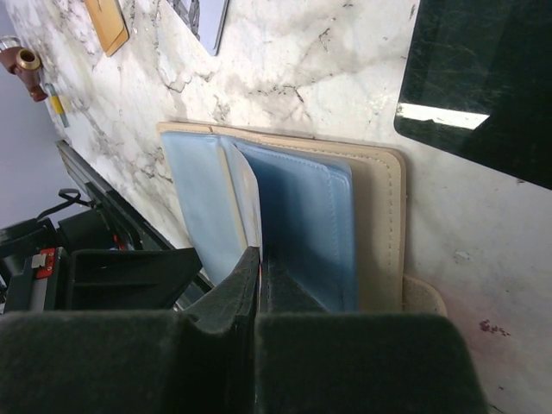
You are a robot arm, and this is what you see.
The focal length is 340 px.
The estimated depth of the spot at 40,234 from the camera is 40.8 centimeters.
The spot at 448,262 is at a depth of 9.5 centimeters.
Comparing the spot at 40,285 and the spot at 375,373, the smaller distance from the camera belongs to the spot at 375,373.
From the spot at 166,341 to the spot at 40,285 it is 19.2 centimeters.
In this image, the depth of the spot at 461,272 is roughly 9.3 centimeters.
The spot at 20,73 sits 46.4 centimeters from the camera.
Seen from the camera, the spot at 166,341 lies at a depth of 3.2 centimeters.
